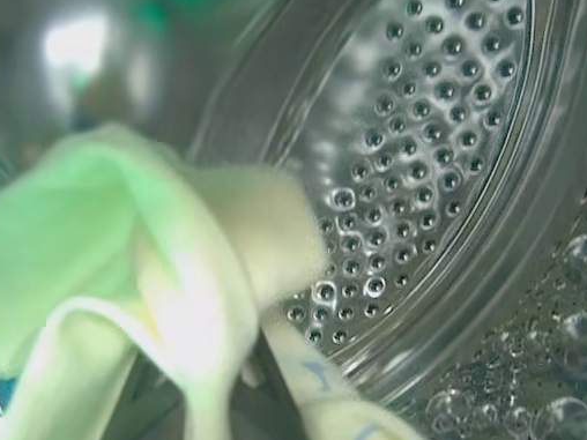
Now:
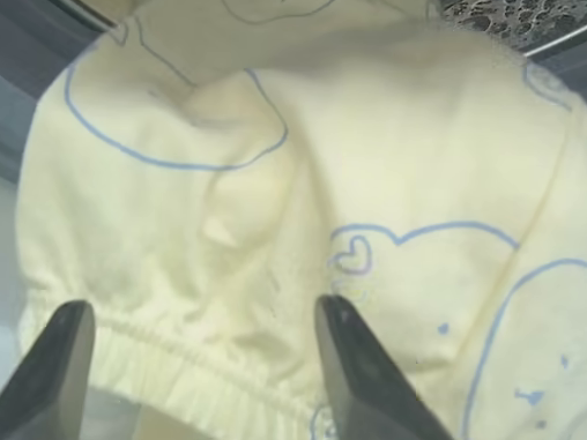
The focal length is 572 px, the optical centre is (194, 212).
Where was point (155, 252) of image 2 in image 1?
out of view
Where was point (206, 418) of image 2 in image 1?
out of view
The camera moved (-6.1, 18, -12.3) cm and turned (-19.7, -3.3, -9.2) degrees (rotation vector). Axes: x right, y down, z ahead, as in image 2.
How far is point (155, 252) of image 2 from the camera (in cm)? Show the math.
In image 1: out of view, so can't triangulate
Depth by eye ~ 13.2 cm
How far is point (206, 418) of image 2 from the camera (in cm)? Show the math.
In image 1: out of view, so can't triangulate
Depth by eye ~ 13.3 cm
